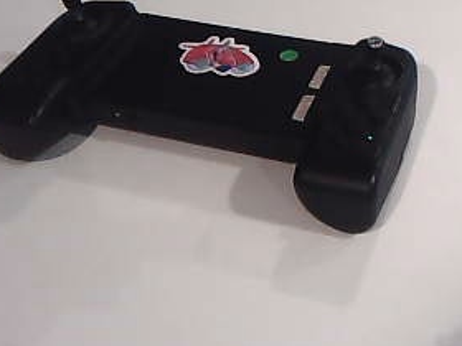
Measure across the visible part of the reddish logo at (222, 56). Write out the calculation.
Physical size ≈ 4.3 cm
Edge pixels: (180, 56), (256, 56)
Size in pixels = 256 − 180 = 76 px
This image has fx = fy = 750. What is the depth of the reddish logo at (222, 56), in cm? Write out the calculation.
Depth = focal length × physical size ÷ size in pixels = 750 × 4.3 ÷ 76 = 42.4 cm
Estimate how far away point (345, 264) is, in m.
0.346
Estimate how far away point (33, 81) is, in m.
0.394
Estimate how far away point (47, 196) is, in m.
0.387
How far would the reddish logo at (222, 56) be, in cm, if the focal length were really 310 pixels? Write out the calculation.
Depth = focal length × physical size ÷ size in pixels = 310 × 4.3 ÷ 76 = 17.5 cm
